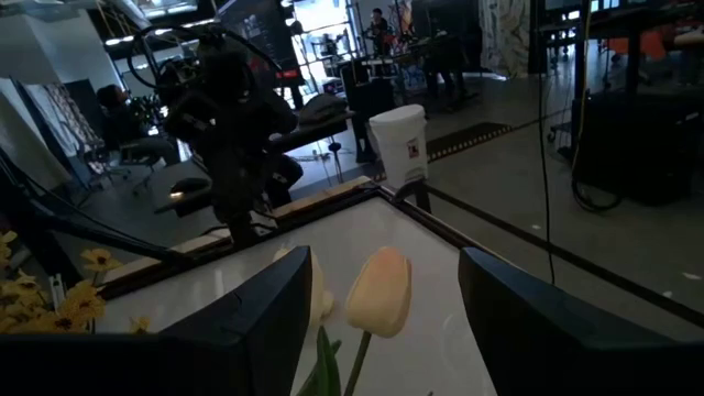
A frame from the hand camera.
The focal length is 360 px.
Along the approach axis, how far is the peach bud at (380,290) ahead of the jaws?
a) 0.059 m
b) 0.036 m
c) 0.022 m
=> a)
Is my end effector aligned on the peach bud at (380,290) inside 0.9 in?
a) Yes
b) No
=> b)
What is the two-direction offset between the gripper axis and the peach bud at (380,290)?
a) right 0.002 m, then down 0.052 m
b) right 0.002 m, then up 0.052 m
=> a)
